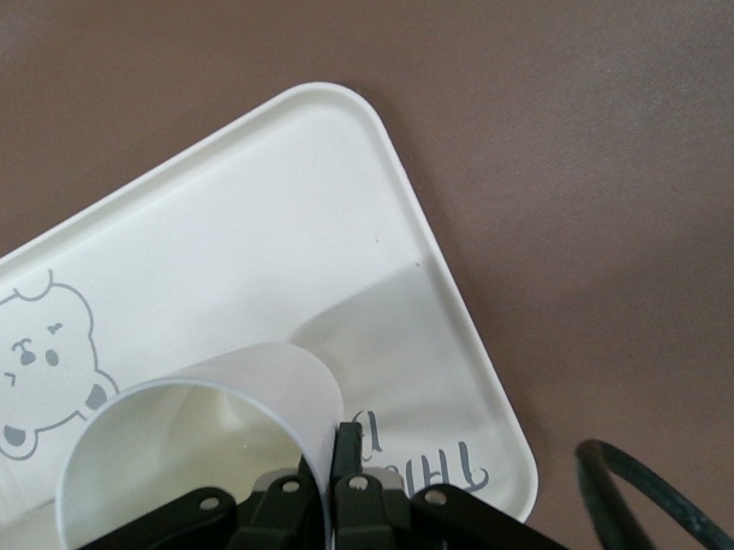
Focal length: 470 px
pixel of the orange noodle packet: Not found.
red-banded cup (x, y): No red-banded cup in view.
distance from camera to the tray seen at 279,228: 22.3 centimetres.
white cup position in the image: 195,425
